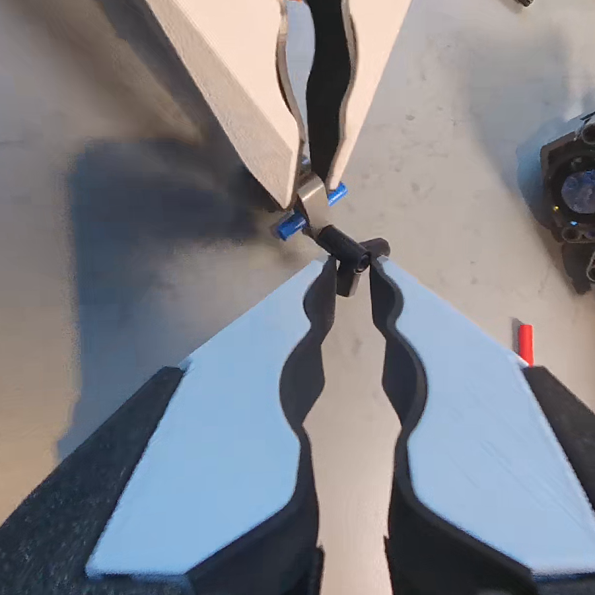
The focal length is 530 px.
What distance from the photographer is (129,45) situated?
15.8 centimetres

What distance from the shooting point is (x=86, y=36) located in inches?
6.08

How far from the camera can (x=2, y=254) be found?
143 mm

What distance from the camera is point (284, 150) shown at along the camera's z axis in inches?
4.95

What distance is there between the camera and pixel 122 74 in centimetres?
15.6

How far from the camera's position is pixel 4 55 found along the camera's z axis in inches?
5.82

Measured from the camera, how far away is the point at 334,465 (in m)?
0.16

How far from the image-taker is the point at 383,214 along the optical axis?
0.18 m
